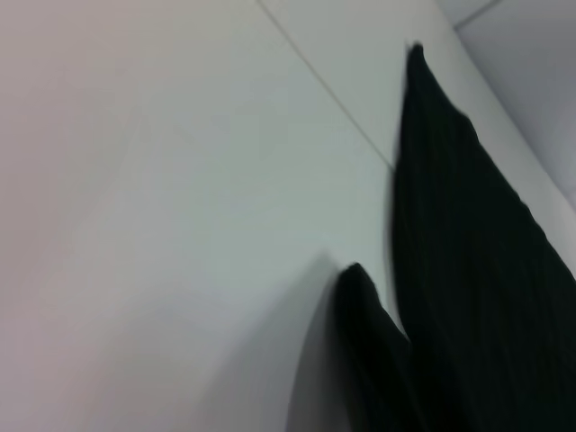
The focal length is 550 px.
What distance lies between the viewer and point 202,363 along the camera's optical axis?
0.607ft

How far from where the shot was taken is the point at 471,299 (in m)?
0.40

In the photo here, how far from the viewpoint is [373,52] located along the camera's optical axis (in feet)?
1.63

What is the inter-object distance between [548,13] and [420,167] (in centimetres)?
59.0

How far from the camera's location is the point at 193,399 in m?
0.18

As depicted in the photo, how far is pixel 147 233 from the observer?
0.19 m

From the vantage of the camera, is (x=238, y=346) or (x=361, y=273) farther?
(x=361, y=273)

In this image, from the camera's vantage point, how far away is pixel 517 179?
0.76m

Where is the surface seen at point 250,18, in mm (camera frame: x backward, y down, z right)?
(-333, -122, -19)

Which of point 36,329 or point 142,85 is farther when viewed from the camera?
point 142,85

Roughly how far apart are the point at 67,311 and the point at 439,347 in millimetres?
202

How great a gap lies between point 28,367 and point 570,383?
492 millimetres

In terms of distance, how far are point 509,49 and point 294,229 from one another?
30.61 inches

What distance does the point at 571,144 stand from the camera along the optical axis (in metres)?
0.97

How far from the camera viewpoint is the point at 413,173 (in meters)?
0.41

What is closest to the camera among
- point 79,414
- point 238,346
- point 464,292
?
point 79,414

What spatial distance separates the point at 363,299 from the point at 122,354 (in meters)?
0.14

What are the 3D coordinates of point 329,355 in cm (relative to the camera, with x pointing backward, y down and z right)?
(-24.4, 6.0, 2.1)

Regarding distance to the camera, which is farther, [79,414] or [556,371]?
[556,371]

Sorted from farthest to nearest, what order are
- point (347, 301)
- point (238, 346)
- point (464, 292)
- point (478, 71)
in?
point (478, 71) > point (464, 292) > point (347, 301) > point (238, 346)

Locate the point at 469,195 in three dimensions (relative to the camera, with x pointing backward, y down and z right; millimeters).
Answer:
(-502, -22, 171)

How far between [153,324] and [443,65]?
62.9cm

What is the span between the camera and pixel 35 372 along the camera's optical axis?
14.1 centimetres
